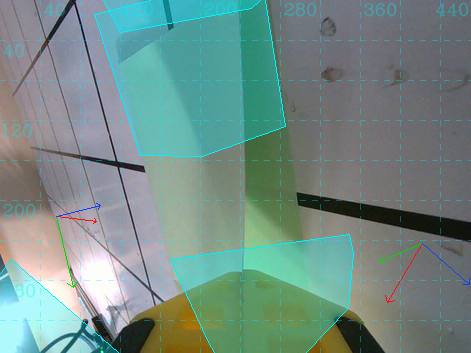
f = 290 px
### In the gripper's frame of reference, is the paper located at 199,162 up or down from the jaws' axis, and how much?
Up 1.1 inches.

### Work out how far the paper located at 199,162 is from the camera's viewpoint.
4.5 inches.

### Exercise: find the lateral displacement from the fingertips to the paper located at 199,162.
Left 0.6 inches.

